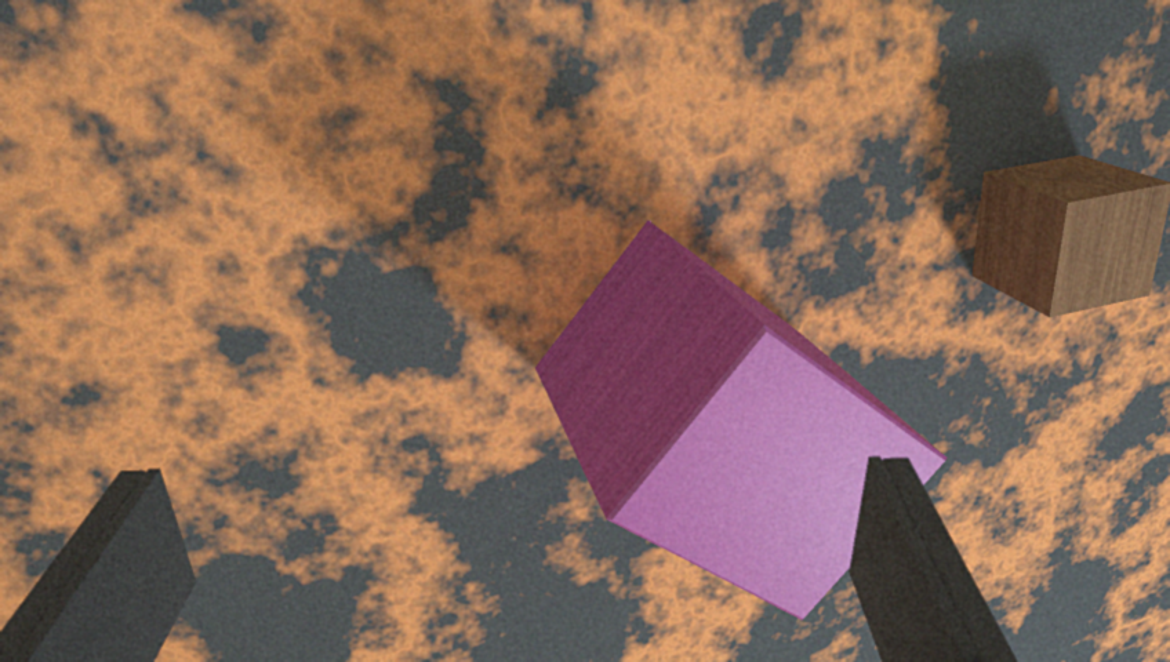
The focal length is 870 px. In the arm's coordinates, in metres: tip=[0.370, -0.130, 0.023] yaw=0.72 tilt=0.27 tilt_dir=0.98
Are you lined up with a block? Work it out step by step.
Block: at (719, 425)
Where the gripper would land: (432, 256)
Error right in the image ≈ 0.044 m
Error up in the image ≈ -0.015 m
Image right, in the arm's axes = (cos(yaw), sin(yaw)) = (cos(0.72), sin(0.72)) = (0.752, 0.659)
Image up, in the arm's axes = (-sin(yaw), cos(yaw)) = (-0.659, 0.752)
Move = error right × image right + error up × image up = 0.044 × (0.752, 0.659) + (-0.015) × (-0.659, 0.752) = (0.043, 0.018) m
Goal = tip + move = (0.370, -0.130) + (0.043, 0.018) = (0.413, -0.112) m
Distance to move = √(0.043² + 0.018²) = 0.047 m
Lined up (within 0.02 m)? 0.047 ≥ 0.02, so no
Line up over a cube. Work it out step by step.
Cube: at (1069, 233)
Where the gripper would land: (432, 256)
Error right in the image ≈ 0.150 m
Error up in the image ≈ -0.001 m
Image right, in the arm's axes = (cos(yaw), sin(yaw)) = (cos(0.72), sin(0.72)) = (0.752, 0.659)
Image up, in the arm's axes = (-sin(yaw), cos(yaw)) = (-0.659, 0.752)
Move = error right × image right + error up × image up = 0.150 × (0.752, 0.659) + (-0.001) × (-0.659, 0.752) = (0.113, 0.098) m
Goal = tip + move = (0.370, -0.130) + (0.113, 0.098) = (0.483, -0.032) m
Distance to move = √(0.113² + 0.098²) = 0.150 m
Lined up before the move (within 0.02 m)? 0.150 ≥ 0.02, so no
